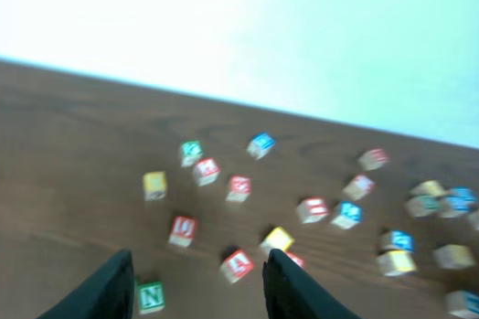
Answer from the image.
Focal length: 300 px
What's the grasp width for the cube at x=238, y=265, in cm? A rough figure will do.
approximately 4 centimeters
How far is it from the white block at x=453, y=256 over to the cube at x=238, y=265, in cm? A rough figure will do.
approximately 37 centimeters
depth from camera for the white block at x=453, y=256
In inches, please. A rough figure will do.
approximately 19 inches
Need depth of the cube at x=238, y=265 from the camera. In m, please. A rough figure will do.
approximately 0.41 meters
